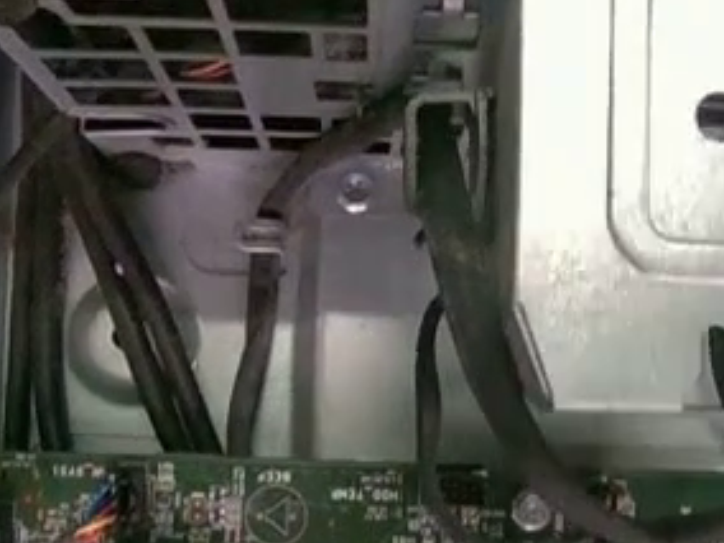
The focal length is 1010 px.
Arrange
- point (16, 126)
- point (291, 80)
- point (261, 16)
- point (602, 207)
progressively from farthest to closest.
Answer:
point (16, 126) → point (291, 80) → point (261, 16) → point (602, 207)

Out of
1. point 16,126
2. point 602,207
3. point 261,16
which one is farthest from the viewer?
point 16,126

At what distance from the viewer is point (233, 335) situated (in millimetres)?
221

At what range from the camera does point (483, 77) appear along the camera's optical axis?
0.476 ft

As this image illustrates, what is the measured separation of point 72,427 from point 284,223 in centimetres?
6.4

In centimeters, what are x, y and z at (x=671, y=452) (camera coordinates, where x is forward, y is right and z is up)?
(21.0, 6.6, -3.8)

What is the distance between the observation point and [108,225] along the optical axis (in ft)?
0.695

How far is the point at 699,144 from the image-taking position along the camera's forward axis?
0.123m

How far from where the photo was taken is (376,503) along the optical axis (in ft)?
0.651

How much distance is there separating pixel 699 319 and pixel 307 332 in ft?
0.367

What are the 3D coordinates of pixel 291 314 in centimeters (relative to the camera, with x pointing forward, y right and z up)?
(22.0, -1.5, -1.0)

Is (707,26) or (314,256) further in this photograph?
(314,256)

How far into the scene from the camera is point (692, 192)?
122 mm

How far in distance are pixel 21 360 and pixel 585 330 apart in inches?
5.50

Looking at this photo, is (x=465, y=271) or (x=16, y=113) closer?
(x=465, y=271)

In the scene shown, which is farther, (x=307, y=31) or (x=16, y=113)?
(x=16, y=113)

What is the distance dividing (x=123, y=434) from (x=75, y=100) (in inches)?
2.86

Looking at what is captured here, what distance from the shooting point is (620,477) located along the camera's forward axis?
19.9 cm

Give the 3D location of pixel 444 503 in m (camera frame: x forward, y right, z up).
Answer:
(0.196, 0.016, -0.046)

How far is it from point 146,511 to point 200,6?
101 millimetres

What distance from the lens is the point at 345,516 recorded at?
0.650ft

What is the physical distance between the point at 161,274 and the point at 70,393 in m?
0.033

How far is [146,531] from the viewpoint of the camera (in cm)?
19.8
